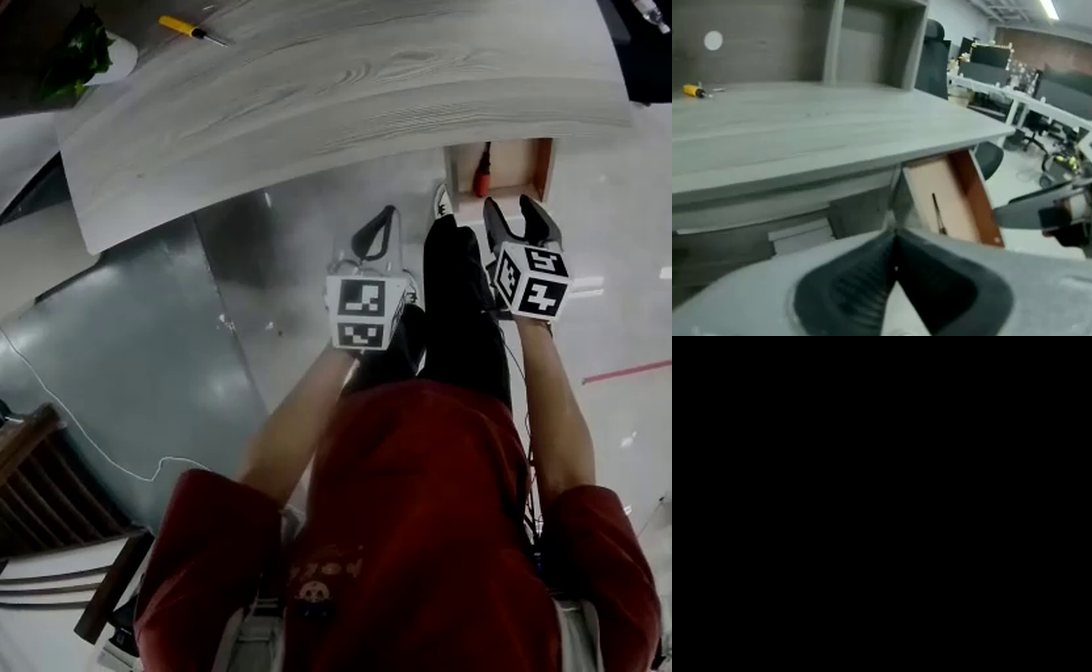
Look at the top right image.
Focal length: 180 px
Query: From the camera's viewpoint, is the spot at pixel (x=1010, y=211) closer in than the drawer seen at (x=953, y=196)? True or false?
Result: true
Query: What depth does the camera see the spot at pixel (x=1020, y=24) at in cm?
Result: 291.3 cm
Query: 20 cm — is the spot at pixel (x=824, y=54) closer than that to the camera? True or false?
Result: false
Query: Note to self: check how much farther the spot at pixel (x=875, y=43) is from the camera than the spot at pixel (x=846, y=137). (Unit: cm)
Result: 30.7 cm
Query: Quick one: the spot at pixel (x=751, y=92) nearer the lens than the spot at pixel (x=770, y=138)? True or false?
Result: false
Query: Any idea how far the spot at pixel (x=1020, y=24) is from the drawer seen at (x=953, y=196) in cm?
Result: 553.3 cm
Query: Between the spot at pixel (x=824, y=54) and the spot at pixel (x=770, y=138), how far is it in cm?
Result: 34.6 cm
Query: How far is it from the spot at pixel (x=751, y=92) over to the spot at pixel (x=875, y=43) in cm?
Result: 40.9 cm
